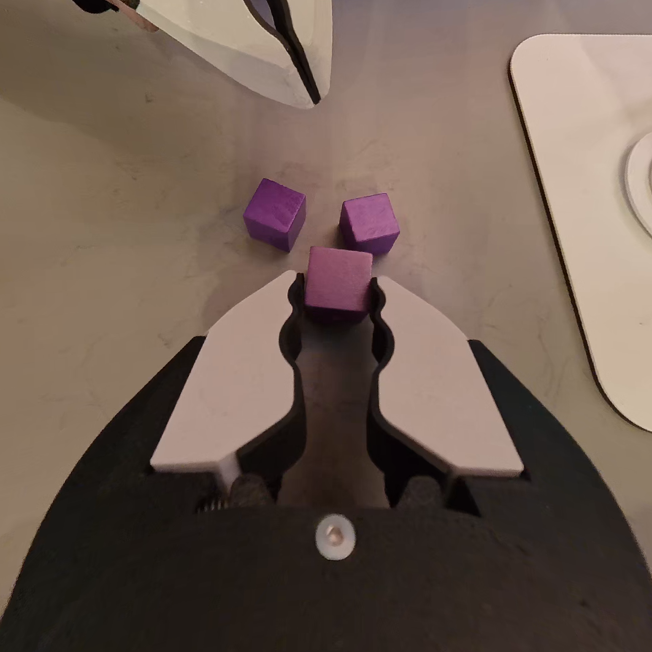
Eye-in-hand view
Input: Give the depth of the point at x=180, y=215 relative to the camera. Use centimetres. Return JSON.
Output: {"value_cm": 15.7}
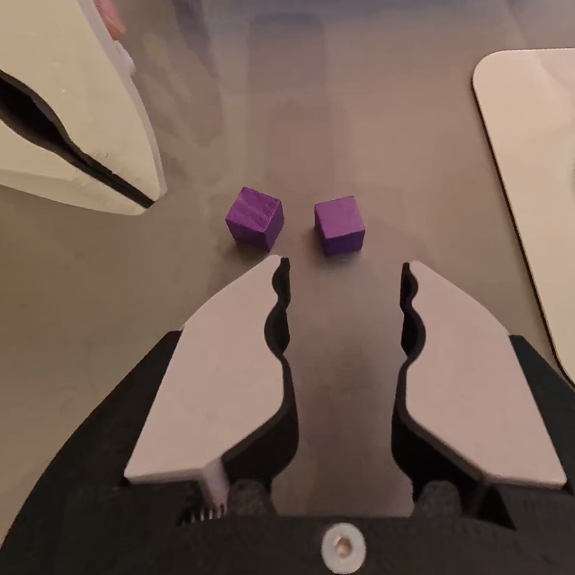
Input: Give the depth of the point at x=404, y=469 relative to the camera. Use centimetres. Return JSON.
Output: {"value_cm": 7.4}
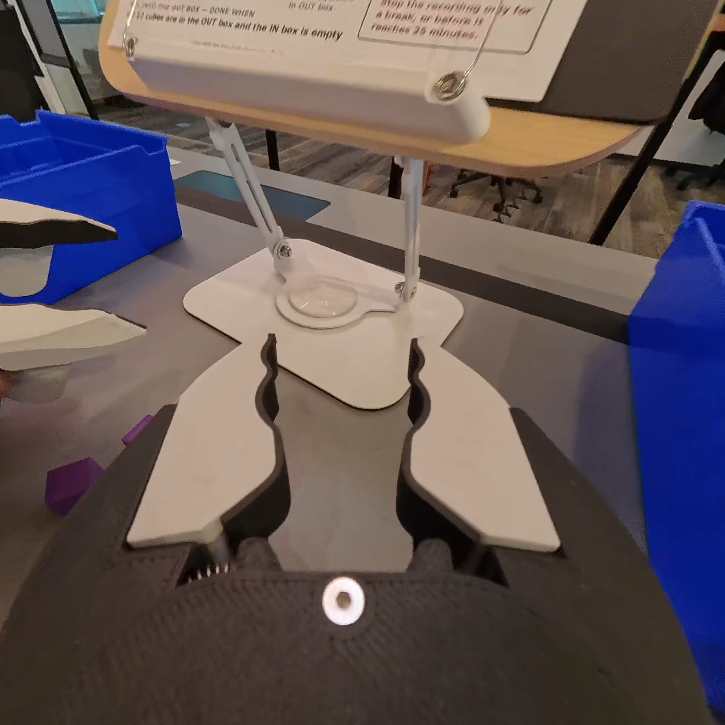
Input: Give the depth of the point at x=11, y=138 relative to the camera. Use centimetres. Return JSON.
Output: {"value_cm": 36.7}
